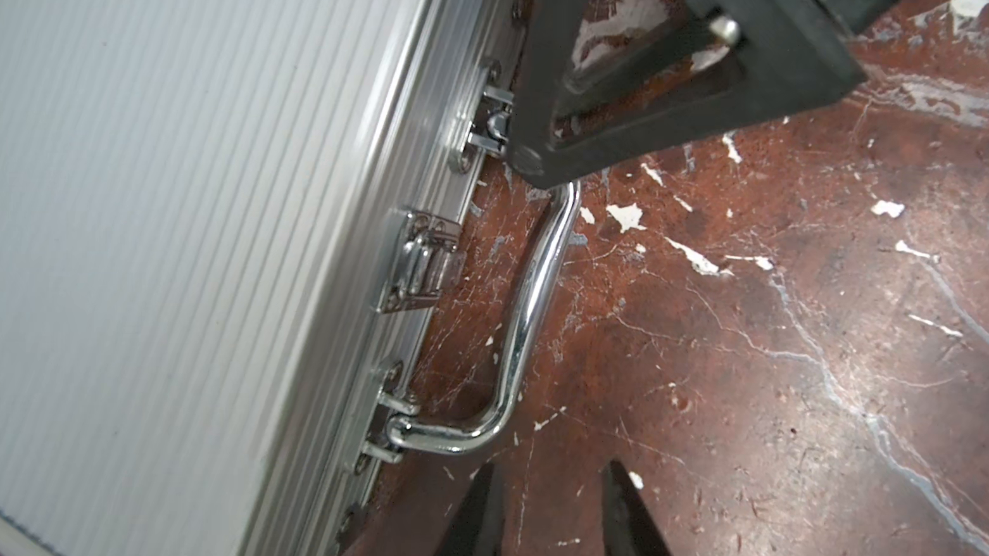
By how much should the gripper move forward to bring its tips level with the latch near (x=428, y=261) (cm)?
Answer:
5.2 centimetres
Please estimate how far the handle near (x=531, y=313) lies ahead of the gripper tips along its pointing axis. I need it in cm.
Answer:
5.9 centimetres
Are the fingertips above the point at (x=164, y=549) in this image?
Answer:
yes
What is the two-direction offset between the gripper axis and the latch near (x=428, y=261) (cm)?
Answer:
left: 3.7 centimetres; up: 2.5 centimetres
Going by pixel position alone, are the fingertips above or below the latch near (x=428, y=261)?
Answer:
below
